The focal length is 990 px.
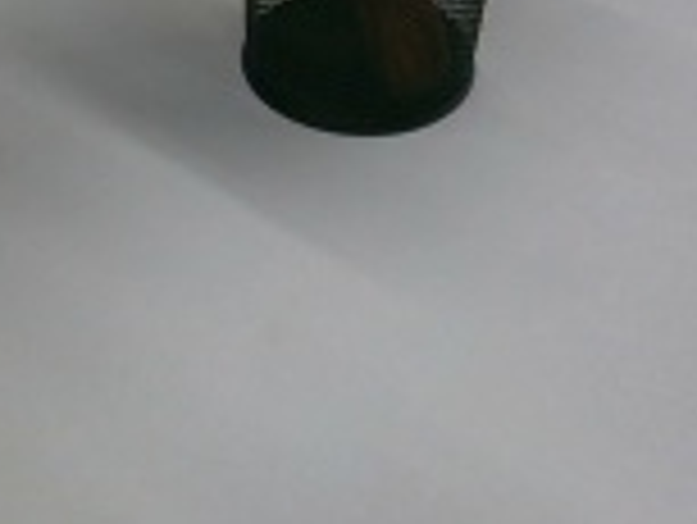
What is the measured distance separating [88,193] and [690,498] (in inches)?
7.34

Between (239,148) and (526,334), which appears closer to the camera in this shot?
(526,334)

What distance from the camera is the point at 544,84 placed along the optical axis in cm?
36.6

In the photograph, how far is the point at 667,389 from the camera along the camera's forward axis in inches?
11.06

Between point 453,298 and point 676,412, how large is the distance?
0.063 metres

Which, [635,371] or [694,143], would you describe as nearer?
[635,371]

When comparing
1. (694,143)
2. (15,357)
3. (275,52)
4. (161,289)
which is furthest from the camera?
(694,143)

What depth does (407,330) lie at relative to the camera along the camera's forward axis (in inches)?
11.25

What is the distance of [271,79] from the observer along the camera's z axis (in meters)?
0.335

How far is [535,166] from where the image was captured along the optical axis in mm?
336

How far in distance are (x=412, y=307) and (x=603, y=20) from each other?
168mm

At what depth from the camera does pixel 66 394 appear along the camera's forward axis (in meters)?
0.259

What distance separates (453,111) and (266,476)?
156 mm

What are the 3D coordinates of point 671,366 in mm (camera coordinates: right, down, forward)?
(84, 27, 286)

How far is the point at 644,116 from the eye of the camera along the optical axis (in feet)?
1.171

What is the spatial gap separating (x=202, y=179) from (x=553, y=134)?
11.9cm

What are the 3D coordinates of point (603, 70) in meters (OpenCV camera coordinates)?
(0.090, -0.070, 0.374)

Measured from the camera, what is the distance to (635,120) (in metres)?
0.355

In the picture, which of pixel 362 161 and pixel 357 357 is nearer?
pixel 357 357

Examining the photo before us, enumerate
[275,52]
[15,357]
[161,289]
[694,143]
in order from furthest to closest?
[694,143] > [275,52] > [161,289] > [15,357]

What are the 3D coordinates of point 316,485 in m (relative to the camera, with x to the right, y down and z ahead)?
(-0.009, 0.054, 0.250)

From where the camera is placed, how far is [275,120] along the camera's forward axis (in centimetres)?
34.1
